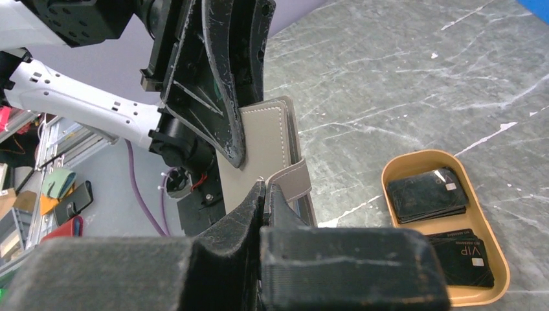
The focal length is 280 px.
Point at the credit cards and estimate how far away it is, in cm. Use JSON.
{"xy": [427, 195], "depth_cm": 37.5}
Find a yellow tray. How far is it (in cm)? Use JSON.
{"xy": [387, 173], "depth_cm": 40.2}
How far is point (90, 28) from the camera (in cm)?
25.2
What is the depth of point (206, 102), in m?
0.205
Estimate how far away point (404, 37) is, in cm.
55.2
